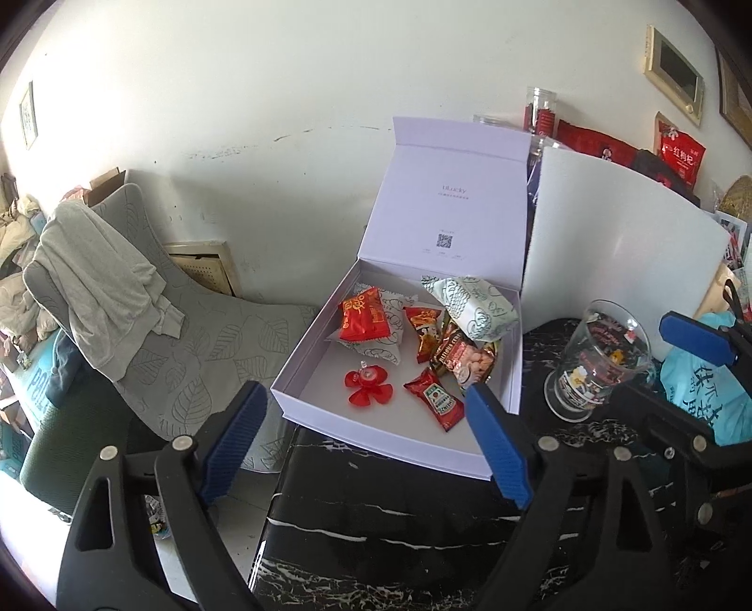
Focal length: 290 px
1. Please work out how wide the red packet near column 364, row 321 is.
4.7 cm
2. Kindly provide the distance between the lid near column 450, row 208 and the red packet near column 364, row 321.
20.9 cm
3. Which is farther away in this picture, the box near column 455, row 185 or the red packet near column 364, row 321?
the box
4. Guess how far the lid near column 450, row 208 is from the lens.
38.4 cm
